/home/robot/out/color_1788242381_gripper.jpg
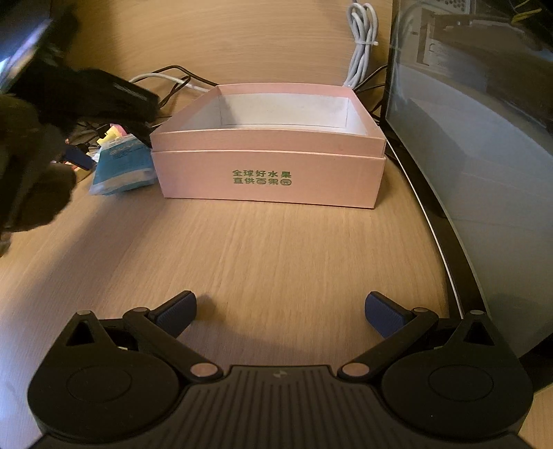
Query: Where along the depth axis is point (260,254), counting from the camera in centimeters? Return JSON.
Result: {"estimate_cm": 18.0}
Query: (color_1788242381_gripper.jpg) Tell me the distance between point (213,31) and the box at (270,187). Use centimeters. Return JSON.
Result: {"estimate_cm": 32.7}
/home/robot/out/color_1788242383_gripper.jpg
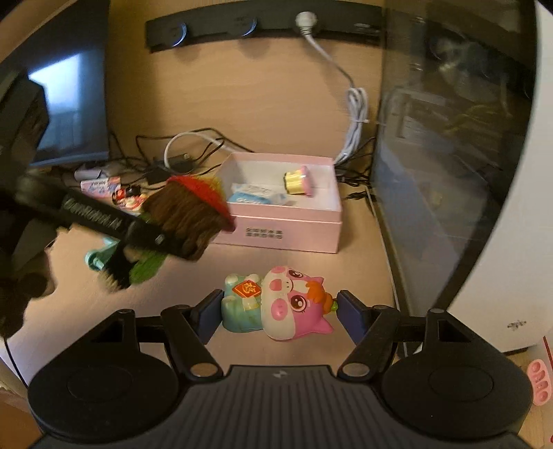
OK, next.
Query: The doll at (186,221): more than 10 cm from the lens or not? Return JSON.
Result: {"estimate": true}
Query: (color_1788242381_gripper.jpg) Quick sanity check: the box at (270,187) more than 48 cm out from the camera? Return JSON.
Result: {"estimate": false}
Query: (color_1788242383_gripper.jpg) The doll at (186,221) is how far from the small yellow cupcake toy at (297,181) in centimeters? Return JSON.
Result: {"estimate_cm": 30.1}
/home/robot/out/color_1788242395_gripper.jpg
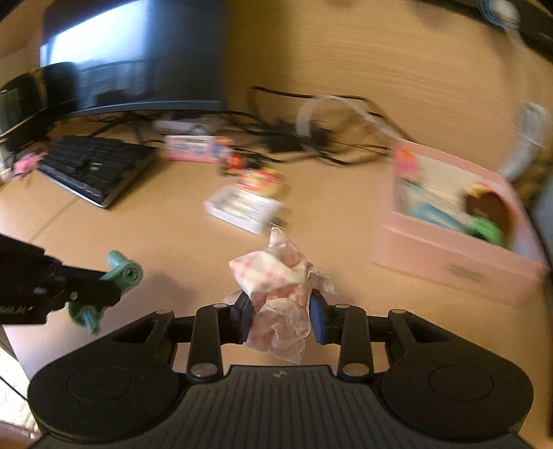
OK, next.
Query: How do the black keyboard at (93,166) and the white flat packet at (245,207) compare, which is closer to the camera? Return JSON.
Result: {"estimate": "white flat packet"}
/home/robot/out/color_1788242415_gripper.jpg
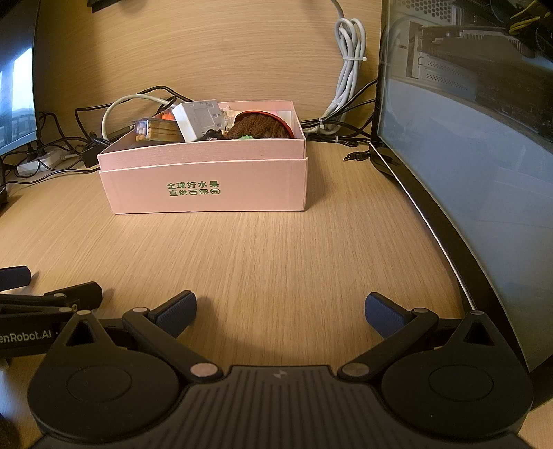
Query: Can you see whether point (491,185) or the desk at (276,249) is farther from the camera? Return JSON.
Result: {"estimate": "desk at (276,249)"}
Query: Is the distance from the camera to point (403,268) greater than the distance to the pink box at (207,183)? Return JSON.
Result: {"estimate": false}
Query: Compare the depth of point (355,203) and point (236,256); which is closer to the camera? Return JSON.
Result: {"estimate": "point (236,256)"}
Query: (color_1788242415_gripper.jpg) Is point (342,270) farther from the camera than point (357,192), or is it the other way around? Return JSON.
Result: {"estimate": "point (357,192)"}
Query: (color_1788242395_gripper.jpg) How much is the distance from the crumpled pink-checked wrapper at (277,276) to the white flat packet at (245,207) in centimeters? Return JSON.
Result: {"estimate_cm": 19.4}
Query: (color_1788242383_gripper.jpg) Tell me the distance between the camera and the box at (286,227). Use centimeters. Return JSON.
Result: {"estimate_cm": 33.7}
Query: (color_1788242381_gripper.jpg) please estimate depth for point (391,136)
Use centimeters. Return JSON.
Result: {"estimate_cm": 27.6}
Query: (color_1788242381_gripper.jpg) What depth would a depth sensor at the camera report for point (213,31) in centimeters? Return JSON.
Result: {"estimate_cm": 31.0}
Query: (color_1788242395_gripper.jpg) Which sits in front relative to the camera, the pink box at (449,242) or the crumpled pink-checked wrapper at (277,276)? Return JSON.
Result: {"estimate": "crumpled pink-checked wrapper"}
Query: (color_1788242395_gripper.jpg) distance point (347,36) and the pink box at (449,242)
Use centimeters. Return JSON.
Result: {"estimate_cm": 35.4}
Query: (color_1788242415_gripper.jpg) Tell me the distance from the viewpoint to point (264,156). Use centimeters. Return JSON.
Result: {"estimate_cm": 20.2}
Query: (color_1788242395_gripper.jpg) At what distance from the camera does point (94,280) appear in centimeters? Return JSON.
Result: {"estimate_cm": 13.6}
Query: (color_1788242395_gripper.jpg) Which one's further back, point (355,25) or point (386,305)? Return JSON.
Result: {"estimate": "point (355,25)"}
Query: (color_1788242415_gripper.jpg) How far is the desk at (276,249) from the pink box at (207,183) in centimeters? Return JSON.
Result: {"estimate_cm": 8.5}
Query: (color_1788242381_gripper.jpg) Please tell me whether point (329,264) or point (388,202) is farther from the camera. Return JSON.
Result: {"estimate": "point (388,202)"}
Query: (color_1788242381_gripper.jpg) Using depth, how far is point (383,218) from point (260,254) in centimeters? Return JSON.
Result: {"estimate_cm": 11.1}
